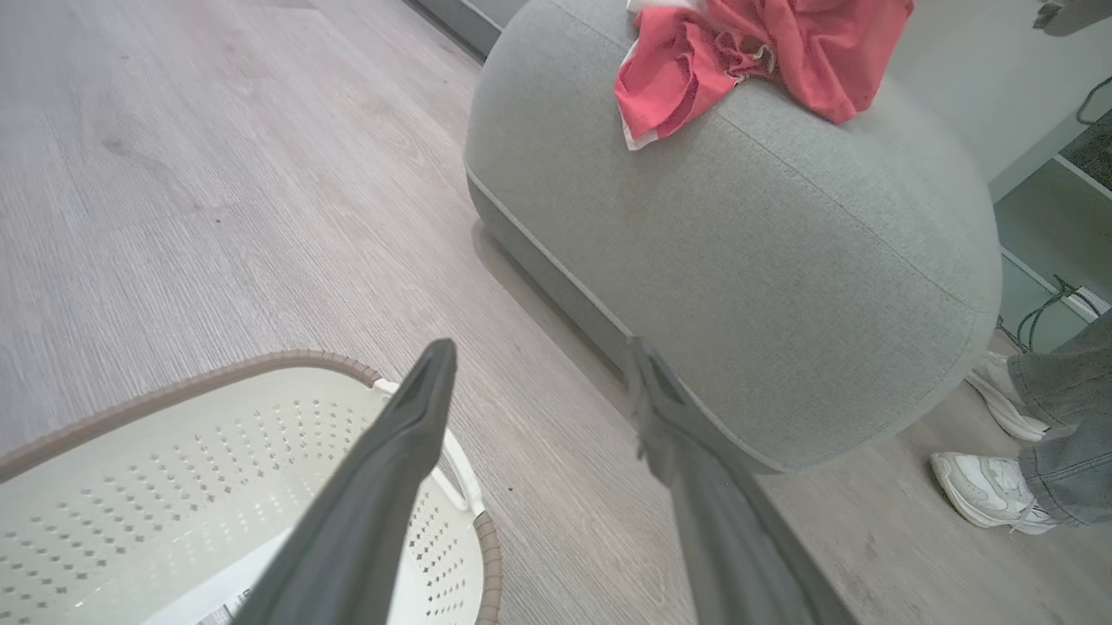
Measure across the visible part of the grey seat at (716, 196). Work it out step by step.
Physical size ≈ 55.0 cm
Endpoints: (497, 43), (967, 370)
Size in the image = √((967 - 497)² + (370 - 43)²) = 573 px
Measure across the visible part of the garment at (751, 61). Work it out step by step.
Physical size ≈ 24.6 cm
Endpoints: (615, 79), (895, 44)
Size in the image = √((895 - 615)² + (79 - 44)²) = 282 px
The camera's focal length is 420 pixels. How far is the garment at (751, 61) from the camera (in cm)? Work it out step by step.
Depth = focal length · physical size / size in the image = 420 · 24.6 / 282 = 36.6 cm
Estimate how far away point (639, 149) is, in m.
0.40
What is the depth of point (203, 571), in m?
0.30
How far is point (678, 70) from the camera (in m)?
0.38
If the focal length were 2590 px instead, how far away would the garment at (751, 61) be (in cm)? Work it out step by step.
Depth = focal length · physical size / size in the image = 2590 · 24.6 / 282 = 225.9 cm
